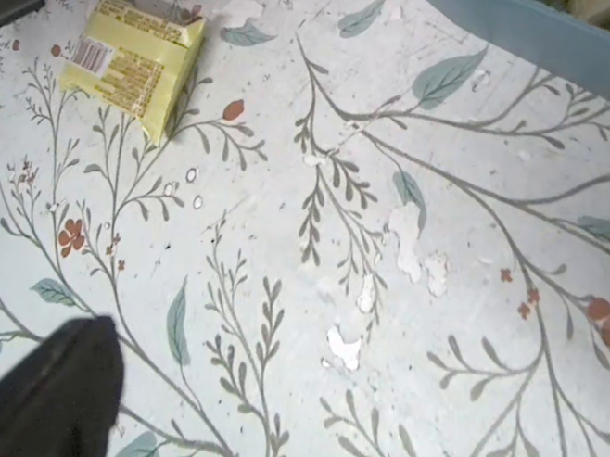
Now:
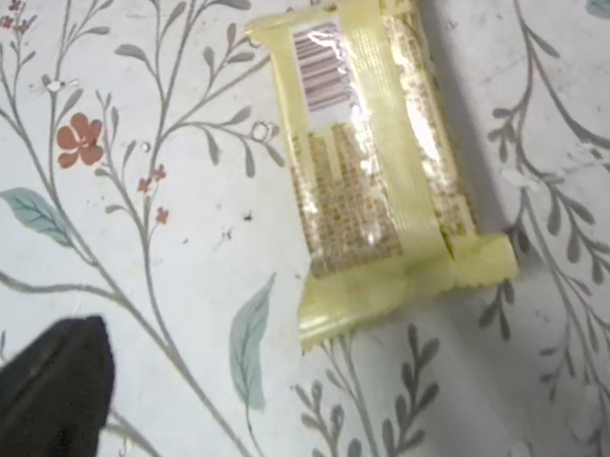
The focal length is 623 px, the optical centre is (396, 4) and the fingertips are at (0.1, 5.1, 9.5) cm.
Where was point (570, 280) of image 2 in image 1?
[349, 213]
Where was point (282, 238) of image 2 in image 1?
[188, 252]
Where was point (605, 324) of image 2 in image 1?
[371, 233]
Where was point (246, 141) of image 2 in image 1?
[161, 199]
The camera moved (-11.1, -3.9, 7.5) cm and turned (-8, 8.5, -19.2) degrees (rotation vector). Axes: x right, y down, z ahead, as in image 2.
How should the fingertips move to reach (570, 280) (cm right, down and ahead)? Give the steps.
In image 1: (349, 213)
Lens distortion: small
Without the rotation = (349, 213) rotated by (8, -8.5, 19.2) degrees = (207, 84)
Shift in x = 207 - 570 = -363 px
Pixels from centre = 207 - 396 = -189 px
Depth = (focal length × move right - pixels from centre × move ahead) / shift = (623 × (-11.1) - (-189) × 7.5) / (-363) = (-6915.3 - (-1417.5)) / (-363) = -5497.8 / (-363) = 15.1 cm
Right of the camera ≈ 4.3 cm
Down from the camera ≈ 6.3 cm
From the fingertips = (right, down, depth) - fingertips = (4.3, 6.3, 15.1) - (0.1, 5.1, 9.5) = (4.2, 1.2, 5.6) cm
Between the fingers? no
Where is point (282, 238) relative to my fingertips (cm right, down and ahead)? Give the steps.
In image 1: (188, 252)
Lens distortion: small
Without the rotation = (188, 252) rotated by (8, -8.5, 19.2) degrees = (31, 72)
Shift in x = 31 - 282 = -251 px
Pixels from centre = 31 - 396 = -365 px
Depth = (focal length × move right - pixels from centre × move ahead) / shift = (623 × (-11.1) - (-365) × 7.5) / (-251) = (-6915.3 - (-2737.5)) / (-251) = -4177.8 / (-251) = 16.6 cm
Right of the camera ≈ -3.1 cm
Down from the camera ≈ 5.9 cm
From the fingertips = (right, down, depth) - fingertips = (-3.1, 5.9, 16.6) - (0.1, 5.1, 9.5) = (-3.2, 0.8, 7.1) cm
Between the fingers? no
